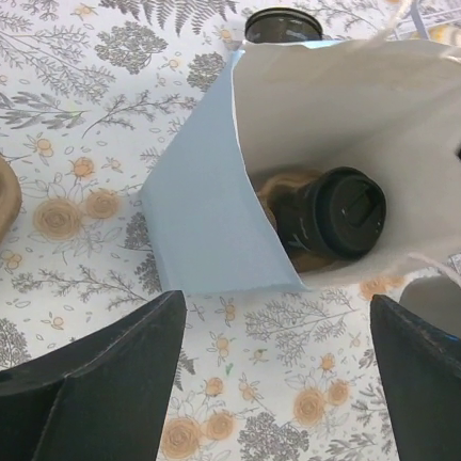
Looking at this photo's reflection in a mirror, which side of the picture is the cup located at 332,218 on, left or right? left
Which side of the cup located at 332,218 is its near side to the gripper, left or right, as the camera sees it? left
